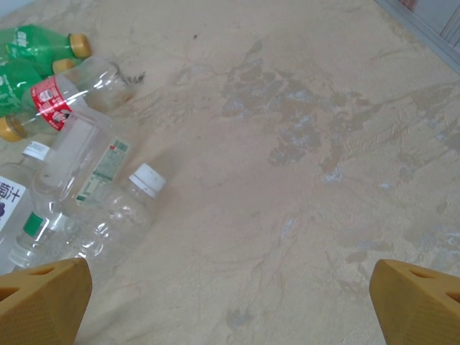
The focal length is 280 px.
The green bottle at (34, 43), compared to the white cap at (146, 177), appears on the left side in the image.
Vertical direction of the green bottle from the white cap at (146, 177) in the frame: up
